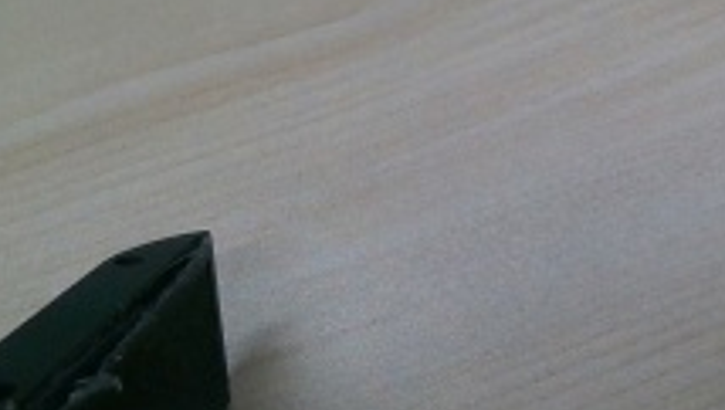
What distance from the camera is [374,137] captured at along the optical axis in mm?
122

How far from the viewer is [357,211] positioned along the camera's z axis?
0.116 meters

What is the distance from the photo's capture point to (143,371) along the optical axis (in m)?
0.076

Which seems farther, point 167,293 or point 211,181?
point 211,181

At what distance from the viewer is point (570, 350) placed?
0.327 ft

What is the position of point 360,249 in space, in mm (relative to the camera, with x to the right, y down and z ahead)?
(0, 7, 113)

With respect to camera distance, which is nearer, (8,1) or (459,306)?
(459,306)

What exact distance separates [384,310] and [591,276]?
1.21 inches

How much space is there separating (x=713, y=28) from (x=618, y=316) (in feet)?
0.187

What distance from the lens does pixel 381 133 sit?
0.122 meters

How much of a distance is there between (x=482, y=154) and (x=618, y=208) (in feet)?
0.076

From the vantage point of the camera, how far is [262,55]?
0.438 ft

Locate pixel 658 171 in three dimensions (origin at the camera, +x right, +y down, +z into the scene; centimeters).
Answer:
(4.7, -0.5, 11.0)

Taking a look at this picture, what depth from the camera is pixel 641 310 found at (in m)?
0.100

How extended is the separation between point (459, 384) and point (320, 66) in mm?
61

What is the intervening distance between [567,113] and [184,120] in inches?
2.50

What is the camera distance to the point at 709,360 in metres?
0.095

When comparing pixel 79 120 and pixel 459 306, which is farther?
pixel 79 120

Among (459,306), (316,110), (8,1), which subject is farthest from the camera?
(8,1)

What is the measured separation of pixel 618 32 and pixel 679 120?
0.020 metres

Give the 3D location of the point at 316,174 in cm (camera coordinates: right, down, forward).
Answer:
(-0.7, -0.5, 12.0)

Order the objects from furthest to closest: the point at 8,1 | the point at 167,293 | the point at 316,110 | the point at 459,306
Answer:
the point at 8,1 → the point at 316,110 → the point at 459,306 → the point at 167,293

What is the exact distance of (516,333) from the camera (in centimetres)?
10.2
